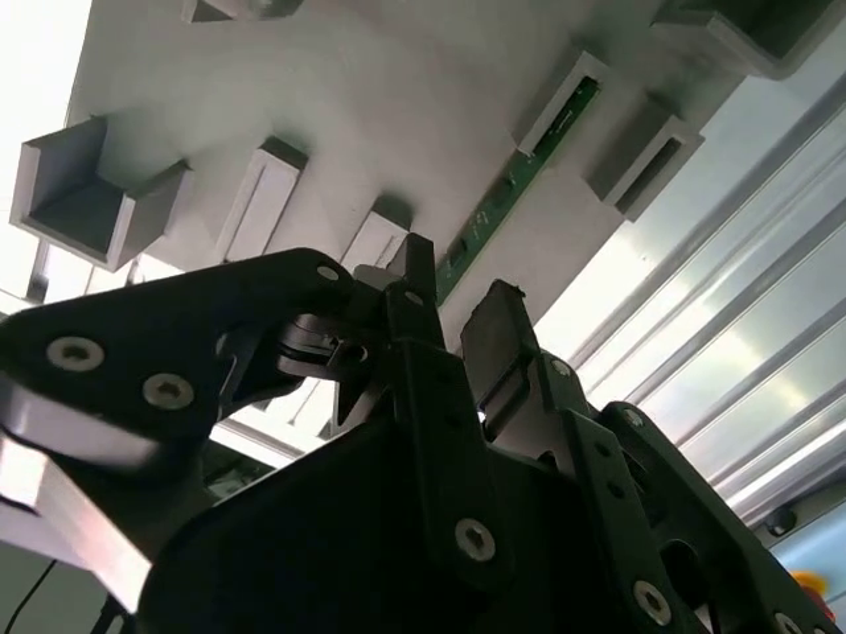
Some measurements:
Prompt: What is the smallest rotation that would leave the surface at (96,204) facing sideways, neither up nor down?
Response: 6°.

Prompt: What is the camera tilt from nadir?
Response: 35°.

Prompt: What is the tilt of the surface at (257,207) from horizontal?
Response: 6°.

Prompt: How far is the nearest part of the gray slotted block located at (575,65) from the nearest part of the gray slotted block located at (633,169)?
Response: 24 millimeters.

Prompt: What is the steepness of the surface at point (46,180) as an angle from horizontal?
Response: 86°.

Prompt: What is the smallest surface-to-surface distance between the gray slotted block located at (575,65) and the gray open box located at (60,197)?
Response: 125 millimeters.

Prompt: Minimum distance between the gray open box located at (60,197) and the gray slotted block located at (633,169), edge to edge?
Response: 153 millimeters.

